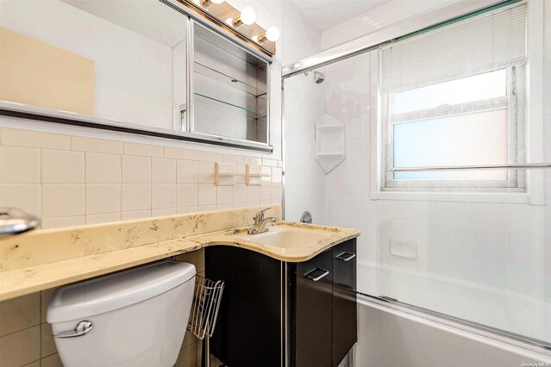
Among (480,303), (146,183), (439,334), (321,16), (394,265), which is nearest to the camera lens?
(146,183)

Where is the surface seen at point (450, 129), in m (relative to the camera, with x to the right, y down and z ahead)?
(1.20, -0.37, 1.67)

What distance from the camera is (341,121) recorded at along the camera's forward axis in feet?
7.01

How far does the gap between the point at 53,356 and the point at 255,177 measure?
111 cm

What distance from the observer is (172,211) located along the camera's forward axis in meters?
1.09

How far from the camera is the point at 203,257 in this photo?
1.18 m

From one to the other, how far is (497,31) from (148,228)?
212cm

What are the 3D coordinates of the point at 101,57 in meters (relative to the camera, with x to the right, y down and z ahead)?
(-0.66, -0.48, 0.93)

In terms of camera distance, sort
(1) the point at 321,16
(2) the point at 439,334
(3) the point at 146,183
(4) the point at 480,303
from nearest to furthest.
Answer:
1. (3) the point at 146,183
2. (2) the point at 439,334
3. (4) the point at 480,303
4. (1) the point at 321,16

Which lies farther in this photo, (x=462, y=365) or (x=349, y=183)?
(x=349, y=183)

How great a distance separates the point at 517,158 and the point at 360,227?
1.08m

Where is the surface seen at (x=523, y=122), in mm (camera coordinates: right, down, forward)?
(1463, -358, 1434)

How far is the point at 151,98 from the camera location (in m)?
1.06

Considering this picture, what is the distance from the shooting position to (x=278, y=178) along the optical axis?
170 centimetres

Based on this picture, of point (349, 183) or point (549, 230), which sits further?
point (349, 183)

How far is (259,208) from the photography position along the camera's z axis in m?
1.53

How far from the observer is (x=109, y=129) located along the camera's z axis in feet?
3.00

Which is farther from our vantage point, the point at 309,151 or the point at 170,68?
the point at 309,151

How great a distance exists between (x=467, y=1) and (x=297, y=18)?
1.22 m

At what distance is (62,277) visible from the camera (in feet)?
2.09

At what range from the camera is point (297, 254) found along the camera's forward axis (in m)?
0.87

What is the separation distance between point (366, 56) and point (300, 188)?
1182 millimetres

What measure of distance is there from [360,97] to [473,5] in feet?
3.08
